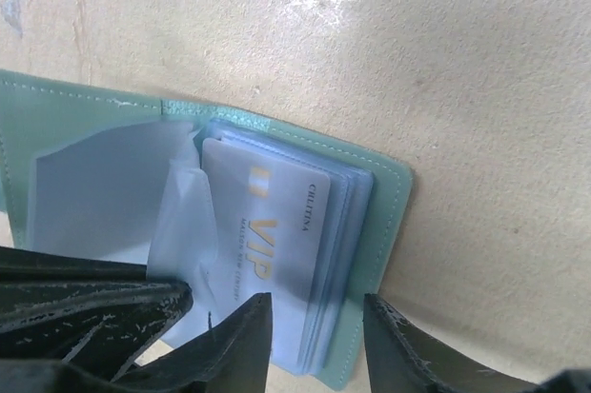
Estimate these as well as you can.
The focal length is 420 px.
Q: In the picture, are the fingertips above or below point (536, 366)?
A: above
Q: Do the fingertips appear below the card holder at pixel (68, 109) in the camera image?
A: yes
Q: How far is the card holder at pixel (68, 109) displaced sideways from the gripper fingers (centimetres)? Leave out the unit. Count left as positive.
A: +8.7
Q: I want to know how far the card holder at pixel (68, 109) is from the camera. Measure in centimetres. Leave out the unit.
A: 14.4
